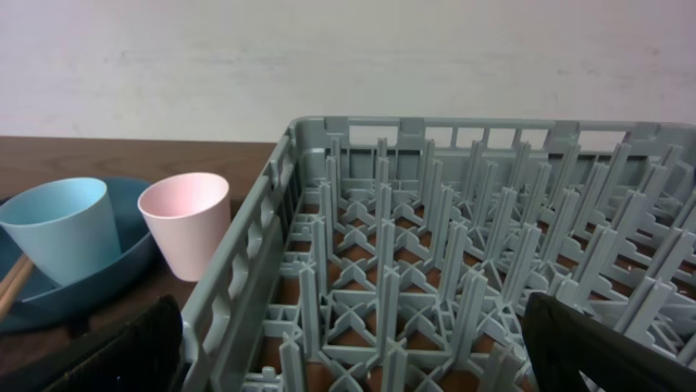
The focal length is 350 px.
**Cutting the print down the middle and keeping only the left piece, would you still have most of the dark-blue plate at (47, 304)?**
yes

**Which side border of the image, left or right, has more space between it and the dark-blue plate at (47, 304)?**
right

